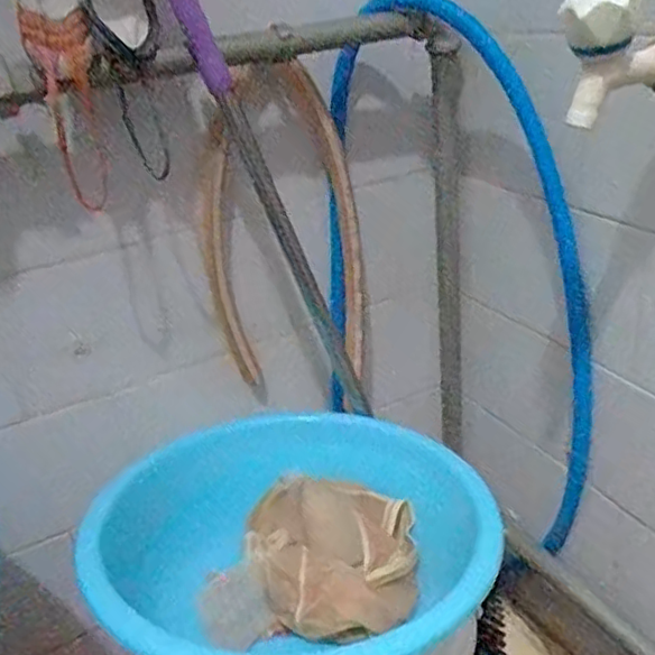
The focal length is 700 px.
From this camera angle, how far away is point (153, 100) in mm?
618

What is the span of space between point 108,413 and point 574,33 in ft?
2.008

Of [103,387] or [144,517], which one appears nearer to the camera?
[144,517]

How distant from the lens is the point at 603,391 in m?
0.696

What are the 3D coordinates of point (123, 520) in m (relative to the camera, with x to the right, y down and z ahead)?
(-0.173, 0.165, 0.596)

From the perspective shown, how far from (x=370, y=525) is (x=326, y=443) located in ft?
0.324

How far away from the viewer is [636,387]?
65.9 centimetres

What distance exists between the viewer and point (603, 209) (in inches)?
23.92

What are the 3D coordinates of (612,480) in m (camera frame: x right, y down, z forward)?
(0.290, 0.156, 0.711)

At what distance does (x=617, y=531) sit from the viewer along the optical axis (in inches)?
29.63

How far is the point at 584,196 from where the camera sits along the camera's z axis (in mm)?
611

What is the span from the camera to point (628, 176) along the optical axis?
0.578m

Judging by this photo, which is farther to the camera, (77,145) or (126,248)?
(126,248)

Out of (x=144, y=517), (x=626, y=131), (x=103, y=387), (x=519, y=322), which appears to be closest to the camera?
(x=626, y=131)

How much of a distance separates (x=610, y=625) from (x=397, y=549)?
11.20 inches

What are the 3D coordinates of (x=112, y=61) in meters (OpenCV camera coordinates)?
(-0.179, -0.222, 0.584)

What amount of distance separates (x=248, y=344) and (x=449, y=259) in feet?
0.858

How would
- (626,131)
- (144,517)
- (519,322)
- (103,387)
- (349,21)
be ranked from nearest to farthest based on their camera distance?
(626,131) → (144,517) → (349,21) → (103,387) → (519,322)

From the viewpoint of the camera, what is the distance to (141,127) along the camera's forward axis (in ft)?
2.028

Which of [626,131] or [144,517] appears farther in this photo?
[144,517]

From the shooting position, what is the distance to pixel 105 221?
65.5 centimetres

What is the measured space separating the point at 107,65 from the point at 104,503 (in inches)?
14.61

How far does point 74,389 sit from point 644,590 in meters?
0.641
